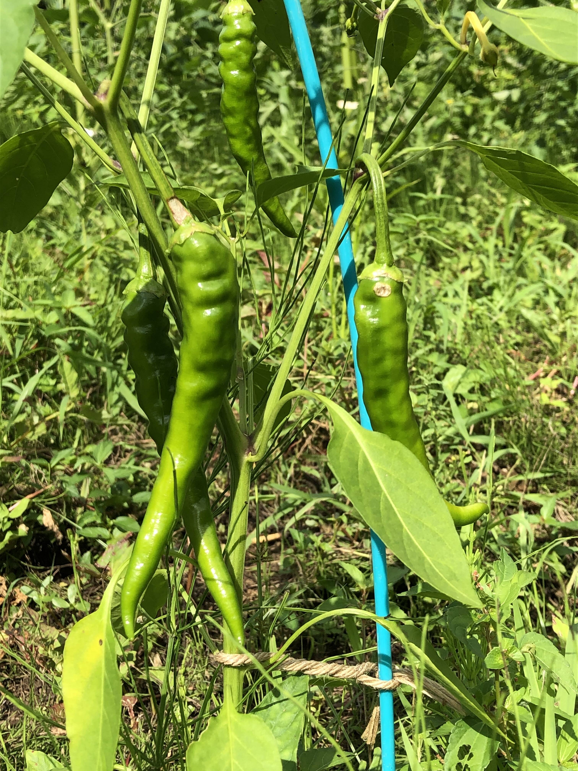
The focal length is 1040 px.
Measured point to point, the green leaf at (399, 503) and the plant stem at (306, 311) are 9 cm apart.
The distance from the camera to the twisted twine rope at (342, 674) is 43 cm.
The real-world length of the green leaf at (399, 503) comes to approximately 9 cm.
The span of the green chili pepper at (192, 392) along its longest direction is 15 cm.
